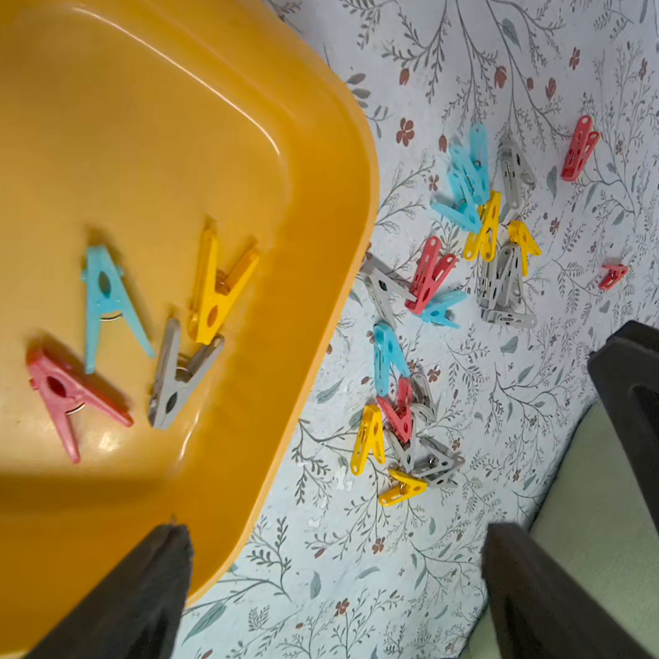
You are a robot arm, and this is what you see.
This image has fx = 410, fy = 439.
Would a line sliding down from the top of the photo reach the red peg at (587, 137) before the red clothespin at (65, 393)?
[A] yes
[B] no
Answer:
A
Does the red clothespin miss out on being the more distant of it and the red peg at (587, 137) from the lens?
[A] no
[B] yes
Answer:
B
Of left or right, which half of the picture lacks the red clothespin?
[A] left
[B] right
Answer:
B
From the camera's viewpoint, on which side of the red clothespin is the yellow peg at (217, 291) not located: right or left?
[A] left
[B] right
Answer:
A
Which way does the yellow peg at (217, 291) travel if it's shoved inward, toward the photo's middle, left or right?
[A] left
[B] right
Answer:
B
Does a rightward nudge carry the red peg at (587, 137) toward the centre or away from the centre of the image?
[A] away from the centre
[B] toward the centre
Answer:
A
